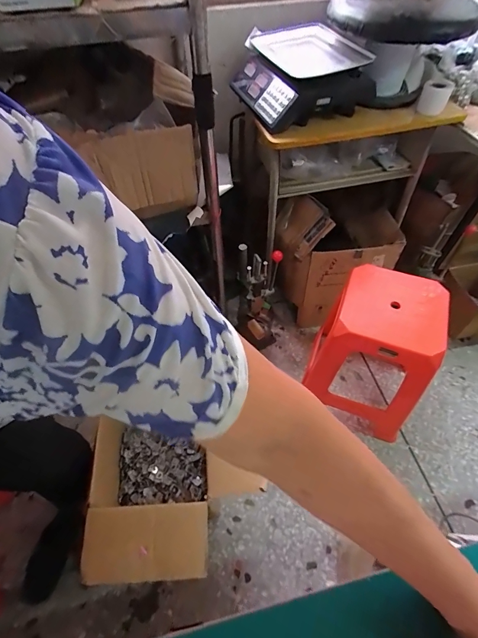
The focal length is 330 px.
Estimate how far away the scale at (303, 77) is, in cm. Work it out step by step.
Edge pixels: (230, 84), (375, 85)
Real size ≈ 41.1 cm
Apparent size = √((375 - 230)² + (85 - 84)²) = 145 px
Depth = focal length · real size / apparent size = 330 · 41.1 / 145 = 93.5 cm
